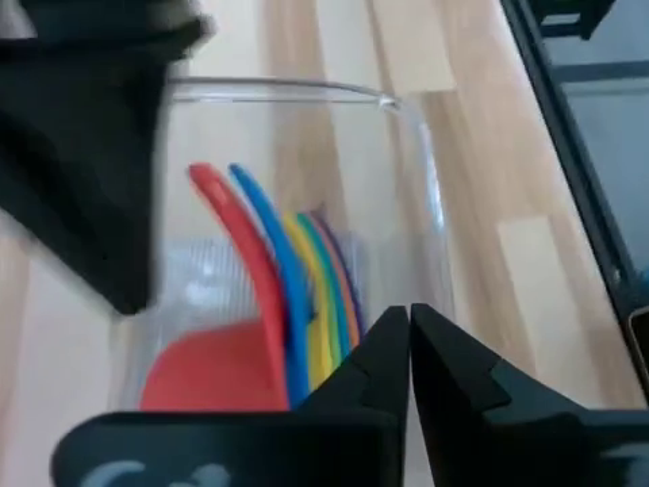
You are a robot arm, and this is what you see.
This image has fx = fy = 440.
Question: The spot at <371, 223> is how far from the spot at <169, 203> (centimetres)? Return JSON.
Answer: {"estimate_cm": 11.9}

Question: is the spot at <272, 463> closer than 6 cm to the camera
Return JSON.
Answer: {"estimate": true}

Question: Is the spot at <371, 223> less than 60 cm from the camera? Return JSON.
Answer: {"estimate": true}

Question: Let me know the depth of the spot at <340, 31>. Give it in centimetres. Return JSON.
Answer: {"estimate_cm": 32.0}

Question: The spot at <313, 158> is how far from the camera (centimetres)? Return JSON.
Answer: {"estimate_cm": 27.7}

